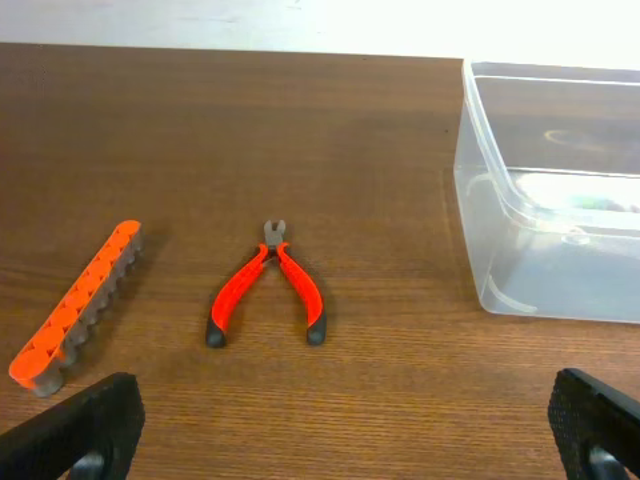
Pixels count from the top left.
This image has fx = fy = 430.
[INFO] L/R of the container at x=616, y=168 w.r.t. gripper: right
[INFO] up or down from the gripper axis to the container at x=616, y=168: down
